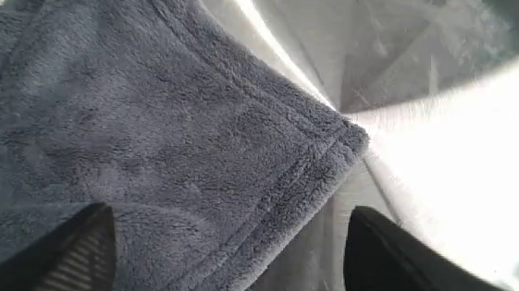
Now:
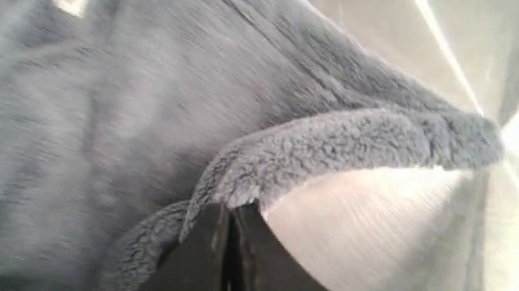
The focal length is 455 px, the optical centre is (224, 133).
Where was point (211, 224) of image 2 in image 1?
on the gripper
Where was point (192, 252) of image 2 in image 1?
on the gripper
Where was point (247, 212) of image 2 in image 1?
on the gripper
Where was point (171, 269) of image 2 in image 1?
on the gripper
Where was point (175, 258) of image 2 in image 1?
on the gripper
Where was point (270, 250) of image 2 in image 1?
on the gripper
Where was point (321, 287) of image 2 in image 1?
on the gripper
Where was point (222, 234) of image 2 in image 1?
on the gripper
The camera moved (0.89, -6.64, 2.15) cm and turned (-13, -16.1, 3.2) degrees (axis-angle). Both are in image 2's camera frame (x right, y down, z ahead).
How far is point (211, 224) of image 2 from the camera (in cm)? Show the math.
Match in image 1: it moves with the camera, so can't triangulate
Depth by eye ≈ 10.1 cm
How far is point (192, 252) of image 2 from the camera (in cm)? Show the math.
Match in image 1: it moves with the camera, so can't triangulate
Depth by eye ≈ 8.9 cm
